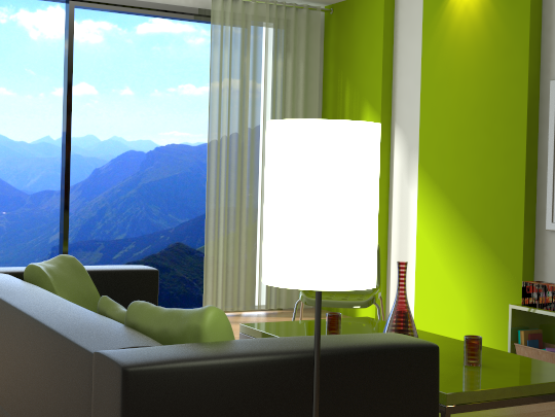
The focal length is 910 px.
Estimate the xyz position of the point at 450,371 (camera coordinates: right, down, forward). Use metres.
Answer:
(0.70, 0.66, 3.73)

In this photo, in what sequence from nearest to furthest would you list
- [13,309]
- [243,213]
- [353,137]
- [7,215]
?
[353,137] → [13,309] → [243,213] → [7,215]

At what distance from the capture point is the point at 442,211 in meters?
6.51

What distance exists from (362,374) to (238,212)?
4.91m

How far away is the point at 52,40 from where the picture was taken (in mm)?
12914

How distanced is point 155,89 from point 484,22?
25.7 ft

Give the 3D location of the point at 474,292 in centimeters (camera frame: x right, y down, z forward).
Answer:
(134, 57, 621)

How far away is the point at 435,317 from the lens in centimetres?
657

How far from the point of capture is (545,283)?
18.1 ft

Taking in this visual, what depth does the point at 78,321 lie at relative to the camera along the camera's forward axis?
2.95m

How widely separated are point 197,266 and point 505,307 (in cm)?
790

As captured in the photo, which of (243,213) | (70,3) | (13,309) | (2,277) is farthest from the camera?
(243,213)

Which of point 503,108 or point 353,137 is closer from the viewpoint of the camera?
point 353,137

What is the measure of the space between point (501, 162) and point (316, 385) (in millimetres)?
4046

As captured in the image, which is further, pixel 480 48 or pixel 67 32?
pixel 67 32

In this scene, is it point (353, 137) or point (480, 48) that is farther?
point (480, 48)

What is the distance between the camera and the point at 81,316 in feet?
9.98

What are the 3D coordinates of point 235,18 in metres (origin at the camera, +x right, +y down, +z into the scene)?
(-0.34, -1.55, 7.40)

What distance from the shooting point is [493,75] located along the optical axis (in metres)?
6.05

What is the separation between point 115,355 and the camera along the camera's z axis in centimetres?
240

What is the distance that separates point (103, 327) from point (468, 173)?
156 inches

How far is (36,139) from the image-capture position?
12894mm

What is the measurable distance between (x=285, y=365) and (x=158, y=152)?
36.1 ft
